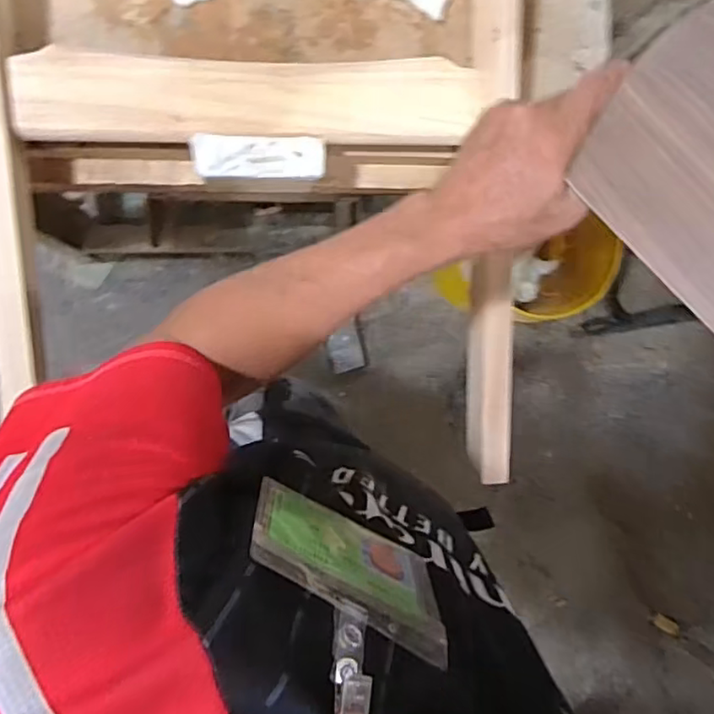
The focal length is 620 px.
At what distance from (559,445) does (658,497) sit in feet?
1.001

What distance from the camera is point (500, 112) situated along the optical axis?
1.334 feet

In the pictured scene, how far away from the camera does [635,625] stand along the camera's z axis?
1.623 metres

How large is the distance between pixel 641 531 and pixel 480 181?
1.493m

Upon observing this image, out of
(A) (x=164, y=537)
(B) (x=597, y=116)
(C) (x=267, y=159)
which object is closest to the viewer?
(A) (x=164, y=537)

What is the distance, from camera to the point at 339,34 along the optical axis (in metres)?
0.642

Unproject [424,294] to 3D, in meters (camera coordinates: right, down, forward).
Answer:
(0.169, -0.156, 1.533)

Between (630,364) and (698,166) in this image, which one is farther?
(630,364)

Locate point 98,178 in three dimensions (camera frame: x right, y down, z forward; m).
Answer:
(-0.265, -0.183, 0.631)

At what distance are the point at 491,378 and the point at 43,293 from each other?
44.98 inches

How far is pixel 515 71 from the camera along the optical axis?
60.9cm

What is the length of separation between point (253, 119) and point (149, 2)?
0.163 m

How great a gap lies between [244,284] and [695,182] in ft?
0.901

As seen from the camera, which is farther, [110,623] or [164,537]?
[164,537]

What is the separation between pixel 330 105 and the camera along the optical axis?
0.593m

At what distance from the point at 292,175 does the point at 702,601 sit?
5.423ft

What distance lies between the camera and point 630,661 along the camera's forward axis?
1.615 m

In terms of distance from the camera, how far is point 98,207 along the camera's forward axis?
1.412 meters

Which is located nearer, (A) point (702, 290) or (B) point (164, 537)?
(B) point (164, 537)

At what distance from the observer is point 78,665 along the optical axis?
0.199m

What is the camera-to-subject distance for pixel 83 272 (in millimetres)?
1482

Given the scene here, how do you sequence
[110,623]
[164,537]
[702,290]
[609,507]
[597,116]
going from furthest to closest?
[609,507]
[597,116]
[702,290]
[164,537]
[110,623]

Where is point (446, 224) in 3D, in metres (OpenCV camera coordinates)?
(0.059, -0.088, 0.412)
